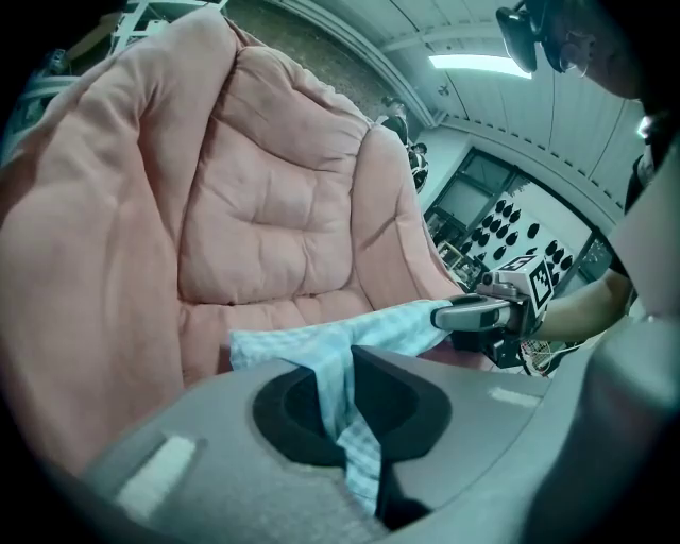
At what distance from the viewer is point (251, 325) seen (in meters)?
0.219

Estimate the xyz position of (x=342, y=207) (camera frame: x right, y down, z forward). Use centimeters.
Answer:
(-0.6, -14.3, 37.3)

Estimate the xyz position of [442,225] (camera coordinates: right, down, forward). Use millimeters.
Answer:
(1930, -814, 2848)

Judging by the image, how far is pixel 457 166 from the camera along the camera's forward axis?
2.515 metres

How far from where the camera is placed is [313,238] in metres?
0.339

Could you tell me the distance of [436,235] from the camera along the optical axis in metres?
2.949

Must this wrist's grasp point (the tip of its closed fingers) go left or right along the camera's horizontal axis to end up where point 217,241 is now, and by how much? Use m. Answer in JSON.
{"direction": "left", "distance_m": 0.199}

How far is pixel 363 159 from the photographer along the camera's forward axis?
381 millimetres

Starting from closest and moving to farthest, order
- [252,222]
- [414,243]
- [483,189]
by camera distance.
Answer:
[252,222] → [414,243] → [483,189]

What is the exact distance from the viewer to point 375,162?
37.2 cm

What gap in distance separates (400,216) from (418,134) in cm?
419.9

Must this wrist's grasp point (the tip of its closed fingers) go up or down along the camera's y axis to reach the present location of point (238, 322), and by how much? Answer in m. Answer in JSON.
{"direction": "down", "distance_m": 0.030}

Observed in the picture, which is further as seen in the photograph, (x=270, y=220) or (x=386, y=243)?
(x=386, y=243)

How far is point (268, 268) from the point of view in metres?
0.272

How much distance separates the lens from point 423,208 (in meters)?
3.000

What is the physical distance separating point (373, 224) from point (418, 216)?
11.1cm

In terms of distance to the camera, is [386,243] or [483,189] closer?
[386,243]

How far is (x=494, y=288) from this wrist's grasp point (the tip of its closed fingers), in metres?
0.229

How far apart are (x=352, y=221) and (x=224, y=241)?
0.938ft

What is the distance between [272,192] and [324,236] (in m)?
0.141

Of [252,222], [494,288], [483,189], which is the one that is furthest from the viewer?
[483,189]

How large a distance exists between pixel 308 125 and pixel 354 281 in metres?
0.363

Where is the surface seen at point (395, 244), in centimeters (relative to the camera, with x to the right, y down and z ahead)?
(11.7, -5.1, 35.8)

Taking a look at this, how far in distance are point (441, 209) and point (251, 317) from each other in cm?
359.2

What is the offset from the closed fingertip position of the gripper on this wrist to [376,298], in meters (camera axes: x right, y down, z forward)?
(0.064, 0.018, 0.248)

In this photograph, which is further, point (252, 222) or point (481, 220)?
point (481, 220)

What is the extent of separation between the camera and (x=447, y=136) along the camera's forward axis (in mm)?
2445
